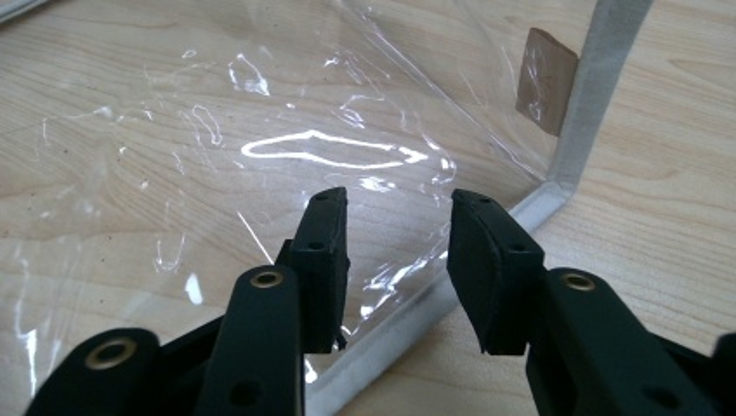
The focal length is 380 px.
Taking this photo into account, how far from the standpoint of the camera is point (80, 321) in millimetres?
128

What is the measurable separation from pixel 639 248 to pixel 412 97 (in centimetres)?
10.6

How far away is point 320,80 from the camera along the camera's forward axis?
0.17 meters

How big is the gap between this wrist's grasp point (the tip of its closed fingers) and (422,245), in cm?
2.9

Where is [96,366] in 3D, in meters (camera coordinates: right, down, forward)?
(-0.038, 0.022, 0.053)

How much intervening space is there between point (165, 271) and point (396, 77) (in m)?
0.12

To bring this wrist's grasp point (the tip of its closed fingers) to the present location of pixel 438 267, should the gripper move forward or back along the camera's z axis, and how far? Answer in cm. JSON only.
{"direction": "forward", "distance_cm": 2.2}

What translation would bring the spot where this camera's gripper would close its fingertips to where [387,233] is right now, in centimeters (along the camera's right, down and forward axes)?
(-0.1, 0.3, 2.8)

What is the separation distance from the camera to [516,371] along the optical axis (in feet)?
0.39

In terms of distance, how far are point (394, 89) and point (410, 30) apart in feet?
0.13

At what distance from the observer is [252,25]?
0.19 metres

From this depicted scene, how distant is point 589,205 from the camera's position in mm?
144

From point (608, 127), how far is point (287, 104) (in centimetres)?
13.8

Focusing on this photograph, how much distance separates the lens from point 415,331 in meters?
0.12

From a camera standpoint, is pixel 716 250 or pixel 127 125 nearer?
pixel 716 250

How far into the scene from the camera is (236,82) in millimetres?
172

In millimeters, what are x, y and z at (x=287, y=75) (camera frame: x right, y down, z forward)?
(-37, -61, 173)

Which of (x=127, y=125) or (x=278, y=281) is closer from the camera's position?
(x=278, y=281)

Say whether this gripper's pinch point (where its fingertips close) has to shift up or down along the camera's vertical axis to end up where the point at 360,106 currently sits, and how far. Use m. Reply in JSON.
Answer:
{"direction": "up", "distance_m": 0.051}

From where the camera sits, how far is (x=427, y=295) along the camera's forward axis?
0.13 meters

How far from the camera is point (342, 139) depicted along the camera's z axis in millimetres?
158

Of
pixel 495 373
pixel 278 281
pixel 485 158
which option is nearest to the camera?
pixel 278 281

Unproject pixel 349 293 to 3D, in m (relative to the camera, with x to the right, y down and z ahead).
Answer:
(-0.006, 0.030, 0.131)

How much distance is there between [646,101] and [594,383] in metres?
0.16

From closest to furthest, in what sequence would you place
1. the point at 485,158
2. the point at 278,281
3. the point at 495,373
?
1. the point at 278,281
2. the point at 495,373
3. the point at 485,158

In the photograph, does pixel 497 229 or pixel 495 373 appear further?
pixel 495 373

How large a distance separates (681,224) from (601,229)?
0.03 metres
